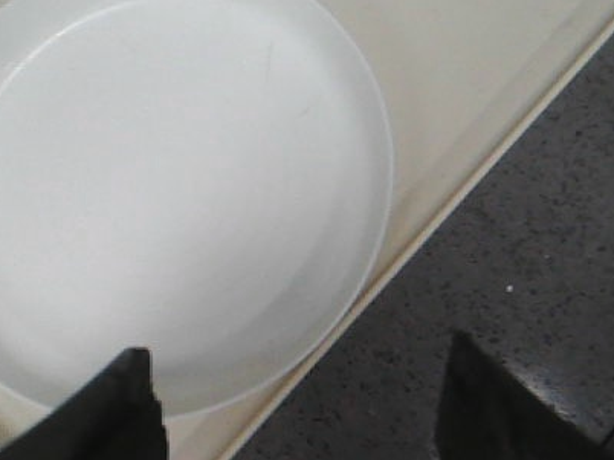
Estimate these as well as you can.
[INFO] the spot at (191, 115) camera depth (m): 0.303
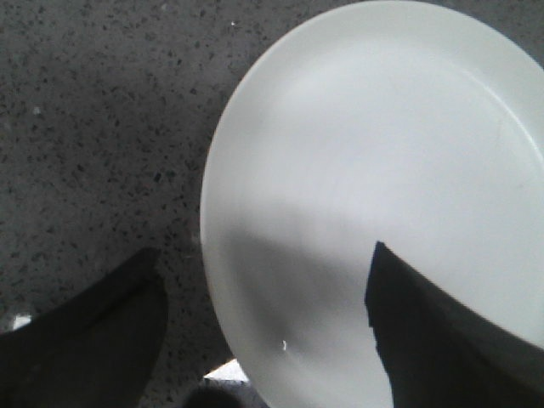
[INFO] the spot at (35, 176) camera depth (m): 0.155
